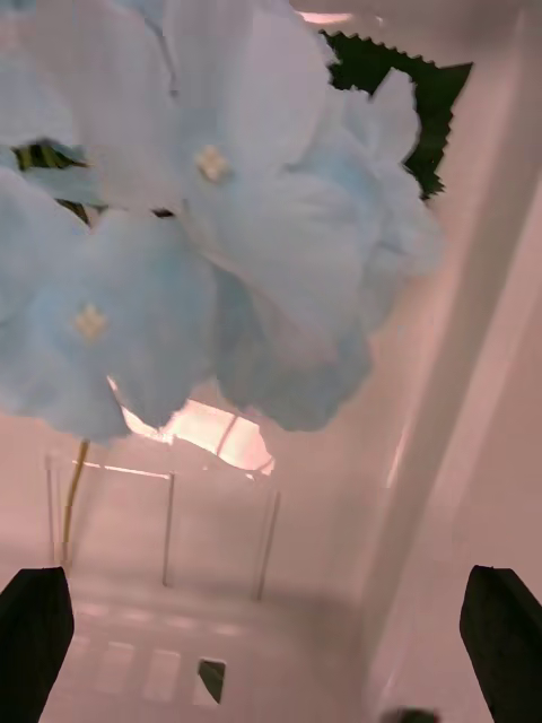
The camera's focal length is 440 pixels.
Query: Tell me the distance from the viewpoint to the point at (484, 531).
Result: 8.9 in
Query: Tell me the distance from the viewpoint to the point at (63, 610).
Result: 4.1 in
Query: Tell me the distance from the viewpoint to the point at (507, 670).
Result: 3.4 in
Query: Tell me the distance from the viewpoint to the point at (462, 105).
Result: 6.2 in
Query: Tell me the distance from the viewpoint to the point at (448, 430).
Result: 8.1 in
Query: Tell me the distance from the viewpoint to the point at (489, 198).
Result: 6.6 in
